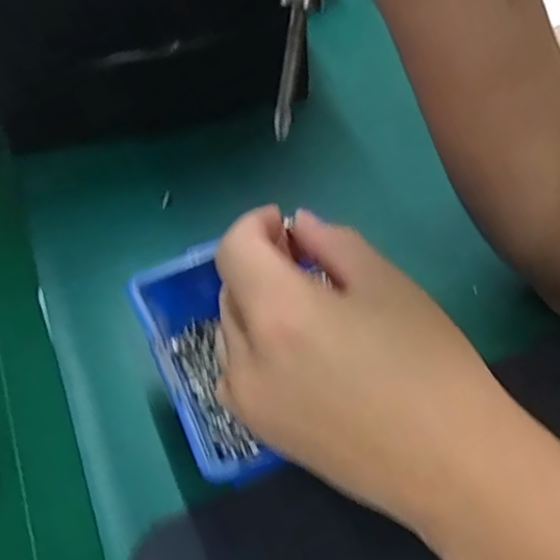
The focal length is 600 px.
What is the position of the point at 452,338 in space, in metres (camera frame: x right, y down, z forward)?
(0.059, 0.020, 0.203)

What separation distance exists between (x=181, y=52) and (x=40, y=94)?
9.2cm

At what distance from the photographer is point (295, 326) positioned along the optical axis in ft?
0.61

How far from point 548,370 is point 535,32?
17.7cm

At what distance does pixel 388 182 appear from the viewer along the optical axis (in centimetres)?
42.9

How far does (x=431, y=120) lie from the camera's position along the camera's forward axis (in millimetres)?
255

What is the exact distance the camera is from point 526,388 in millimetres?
316

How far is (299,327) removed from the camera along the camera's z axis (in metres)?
0.18

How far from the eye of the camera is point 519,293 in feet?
1.22

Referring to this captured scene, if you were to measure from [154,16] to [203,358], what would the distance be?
204 millimetres

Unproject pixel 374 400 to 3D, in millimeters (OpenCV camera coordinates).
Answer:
(29, 37, 184)

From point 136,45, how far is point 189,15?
38 mm

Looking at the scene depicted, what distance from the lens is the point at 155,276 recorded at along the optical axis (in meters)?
0.30

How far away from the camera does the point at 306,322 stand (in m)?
0.19

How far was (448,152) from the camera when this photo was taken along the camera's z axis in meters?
0.27

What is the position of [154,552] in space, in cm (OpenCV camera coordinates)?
(-5.7, 12.4, 27.3)
